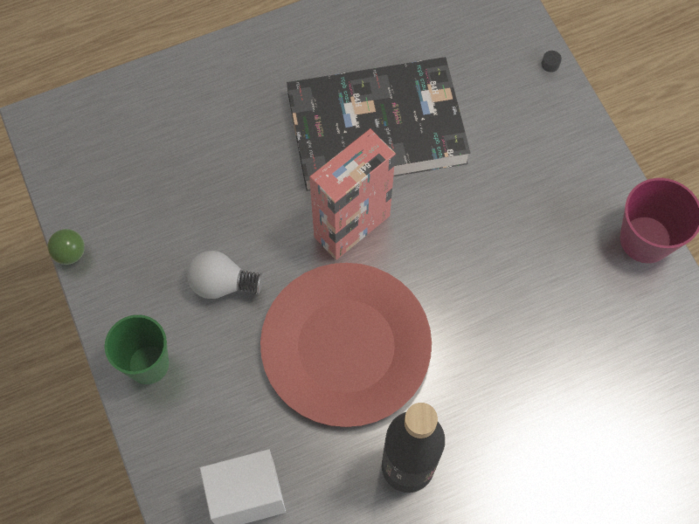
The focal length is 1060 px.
<question>If I drew a straight line from the ball located at (65, 246) to the bottle located at (412, 448), how long would it be? Answer in a sentence.</question>
<answer>I'd say 0.49 metres.</answer>
<question>Which of these is closer to the viewer: the cap located at (551, 61) or the bottle located at (412, 448)? Answer in a sentence.</question>
<answer>The bottle is nearer the lens.</answer>
<question>how far apart the cap located at (551, 61) and the book located at (385, 106)
Tell me briefly.</question>
<answer>Looks like 0.23 metres.</answer>
<question>which one is more distant the ball located at (65, 246) or point (692, 145)
Tell me briefly.</question>
<answer>point (692, 145)</answer>
<question>Say the depth of the book located at (385, 106). Answer in a sentence.</question>
<answer>Its depth is about 1.33 metres.</answer>
